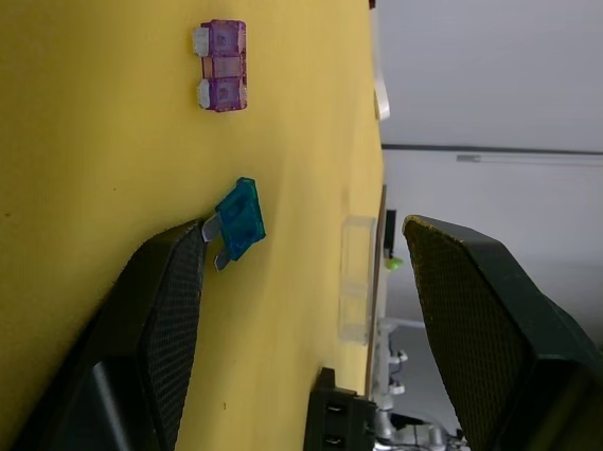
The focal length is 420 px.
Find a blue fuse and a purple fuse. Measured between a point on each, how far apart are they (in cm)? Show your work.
Blue fuse: pixel (236, 220), depth ≈ 10.8 cm
Purple fuse: pixel (217, 38), depth ≈ 9.1 cm
Gap across the image ≈ 4.1 cm
Depth gap = 10.8 - 9.1 = 1.7 cm
Distance = √(gap across the image² + depth gap²) = √(4.1² + 1.7²) = 4.4 cm
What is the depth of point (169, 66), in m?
0.081
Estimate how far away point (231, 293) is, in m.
0.113
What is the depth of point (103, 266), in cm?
6.6
